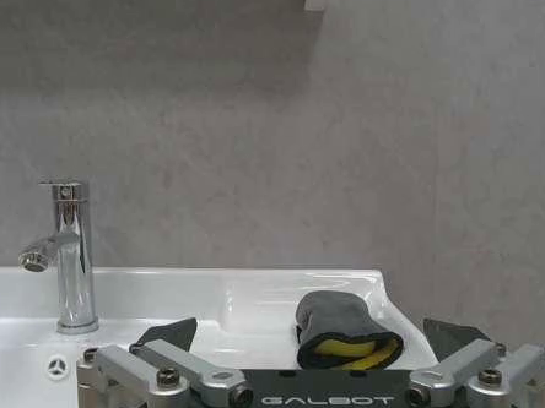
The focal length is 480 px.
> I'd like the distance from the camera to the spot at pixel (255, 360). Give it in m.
0.54
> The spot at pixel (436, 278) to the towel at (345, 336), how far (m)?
0.28
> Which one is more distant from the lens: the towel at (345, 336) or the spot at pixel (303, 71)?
spot at pixel (303, 71)
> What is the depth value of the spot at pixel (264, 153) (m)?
0.67
